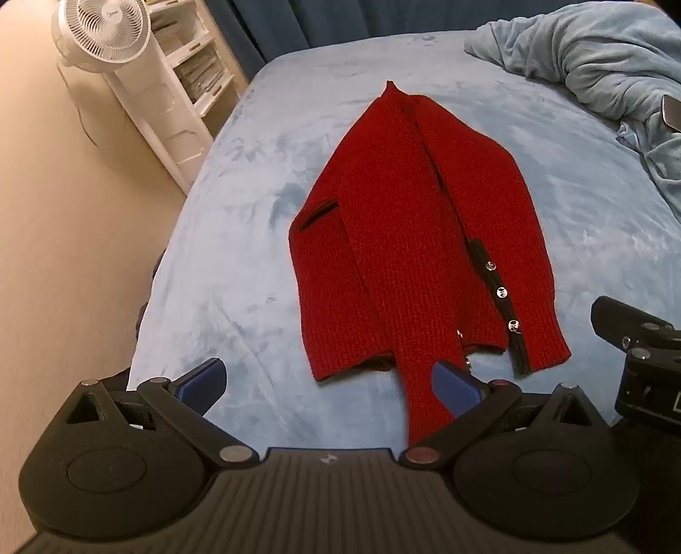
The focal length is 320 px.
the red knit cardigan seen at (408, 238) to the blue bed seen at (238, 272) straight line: 0.295 m
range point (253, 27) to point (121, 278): 1.191 m
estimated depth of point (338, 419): 0.375 m
